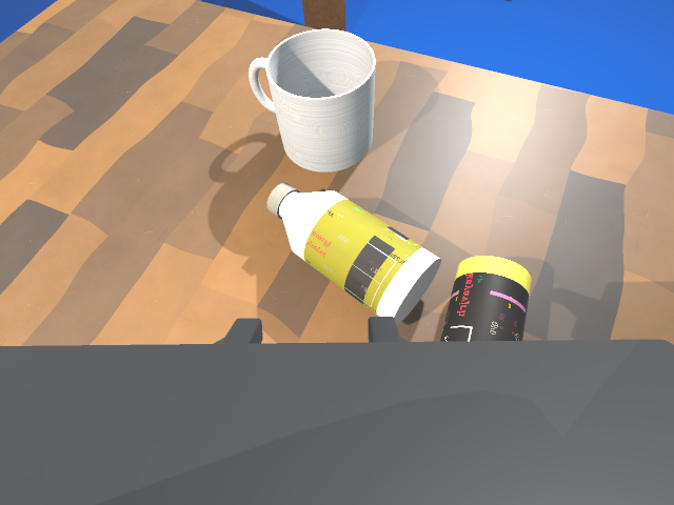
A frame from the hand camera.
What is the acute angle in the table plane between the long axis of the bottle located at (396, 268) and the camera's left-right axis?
40 degrees.
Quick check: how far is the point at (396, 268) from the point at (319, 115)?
6.3 inches.
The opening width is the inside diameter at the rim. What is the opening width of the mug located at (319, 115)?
3.7 inches.
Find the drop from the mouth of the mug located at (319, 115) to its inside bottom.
3.6 inches.
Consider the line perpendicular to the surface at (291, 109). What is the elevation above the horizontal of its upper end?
0 degrees.
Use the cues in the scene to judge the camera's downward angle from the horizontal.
60 degrees.
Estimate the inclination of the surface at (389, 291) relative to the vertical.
46 degrees.
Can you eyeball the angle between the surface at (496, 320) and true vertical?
83 degrees.
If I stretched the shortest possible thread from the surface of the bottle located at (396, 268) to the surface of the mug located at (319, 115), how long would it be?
1.9 inches.
